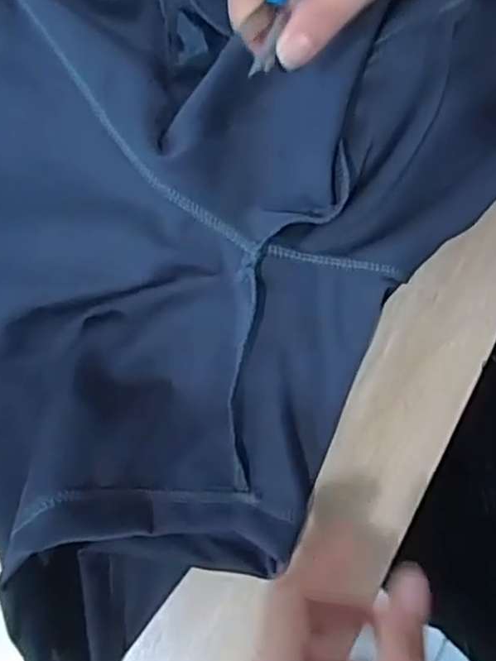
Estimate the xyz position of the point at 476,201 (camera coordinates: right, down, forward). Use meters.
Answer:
(0.117, -0.067, 0.328)

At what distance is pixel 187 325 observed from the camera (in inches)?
13.45

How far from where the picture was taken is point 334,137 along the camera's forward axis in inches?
12.37

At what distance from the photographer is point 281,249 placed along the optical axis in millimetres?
327

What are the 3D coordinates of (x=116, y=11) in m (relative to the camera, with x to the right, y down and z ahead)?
(-0.073, -0.178, 0.345)

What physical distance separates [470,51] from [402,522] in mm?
246

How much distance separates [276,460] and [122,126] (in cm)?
18.5

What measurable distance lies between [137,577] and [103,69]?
25.8 cm

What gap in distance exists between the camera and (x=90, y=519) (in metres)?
0.289

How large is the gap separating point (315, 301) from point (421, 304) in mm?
57

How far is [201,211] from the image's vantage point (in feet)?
1.055

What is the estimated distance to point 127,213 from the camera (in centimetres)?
32.3

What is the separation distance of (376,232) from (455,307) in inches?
2.47

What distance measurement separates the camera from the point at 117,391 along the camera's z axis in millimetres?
328

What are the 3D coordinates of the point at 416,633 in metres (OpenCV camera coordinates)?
(0.062, 0.110, 0.254)

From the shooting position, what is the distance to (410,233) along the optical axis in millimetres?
327

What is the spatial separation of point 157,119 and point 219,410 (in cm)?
15.5

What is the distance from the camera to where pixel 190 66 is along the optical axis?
1.129ft
